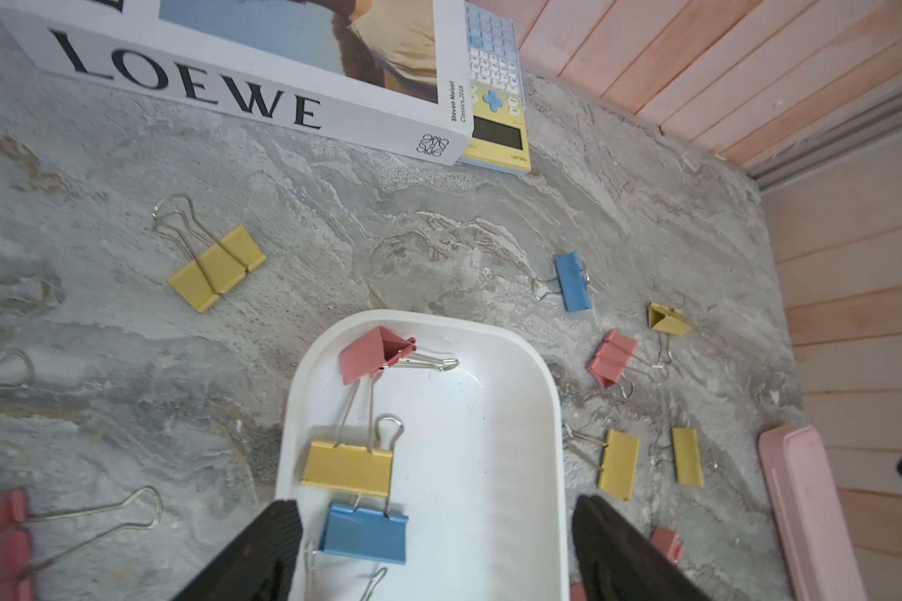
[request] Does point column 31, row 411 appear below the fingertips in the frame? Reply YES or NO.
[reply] NO
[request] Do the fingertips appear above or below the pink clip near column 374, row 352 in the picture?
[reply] below
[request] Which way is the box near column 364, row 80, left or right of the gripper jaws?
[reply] left
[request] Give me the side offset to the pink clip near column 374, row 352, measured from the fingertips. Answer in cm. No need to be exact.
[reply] left 3
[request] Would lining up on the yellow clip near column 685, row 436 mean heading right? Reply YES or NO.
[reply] YES
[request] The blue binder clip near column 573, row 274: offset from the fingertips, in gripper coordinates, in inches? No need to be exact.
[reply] right 5, down 1 and forward 9
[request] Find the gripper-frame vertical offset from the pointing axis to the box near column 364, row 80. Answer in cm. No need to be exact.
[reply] up 12
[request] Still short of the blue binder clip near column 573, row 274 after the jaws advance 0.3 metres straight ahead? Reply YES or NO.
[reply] NO
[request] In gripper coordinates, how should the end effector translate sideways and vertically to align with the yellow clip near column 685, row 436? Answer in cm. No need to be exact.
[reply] right 25 and down 17
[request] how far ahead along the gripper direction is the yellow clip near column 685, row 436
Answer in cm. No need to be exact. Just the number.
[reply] 19
